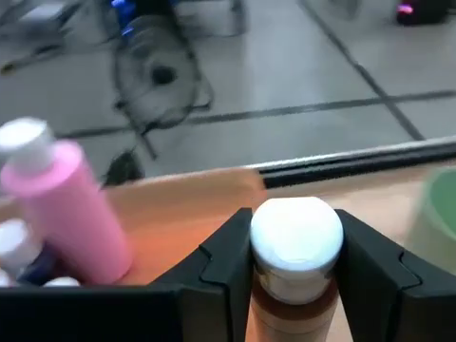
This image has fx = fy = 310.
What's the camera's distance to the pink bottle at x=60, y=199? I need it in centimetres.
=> 20.0 cm
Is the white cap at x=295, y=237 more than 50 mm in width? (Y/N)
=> N
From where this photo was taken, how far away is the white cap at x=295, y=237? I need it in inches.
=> 3.4 in
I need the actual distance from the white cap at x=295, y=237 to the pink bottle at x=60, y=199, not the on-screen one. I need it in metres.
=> 0.181 m
